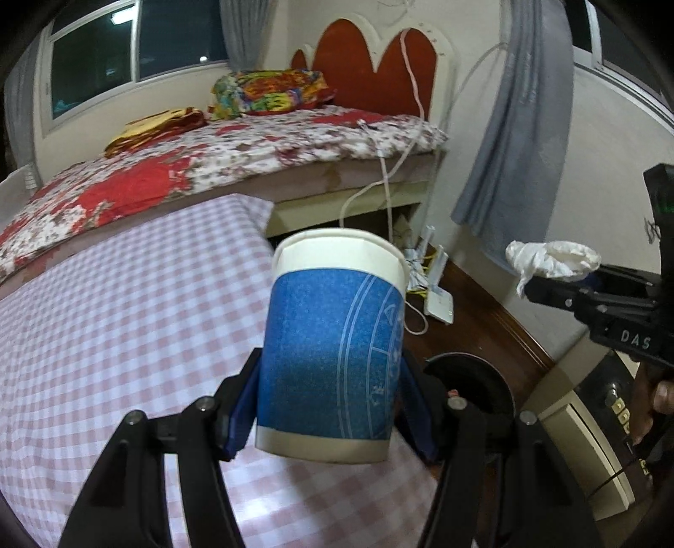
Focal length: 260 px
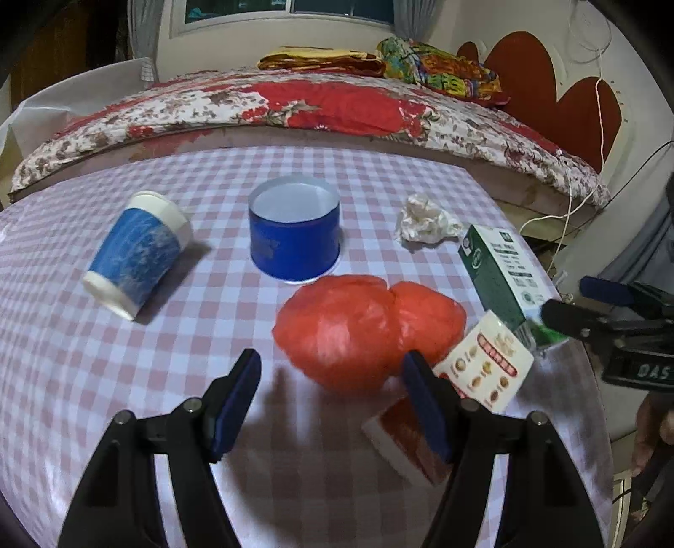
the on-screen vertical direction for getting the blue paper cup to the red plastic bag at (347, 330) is down
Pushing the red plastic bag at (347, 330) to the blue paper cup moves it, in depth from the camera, farther
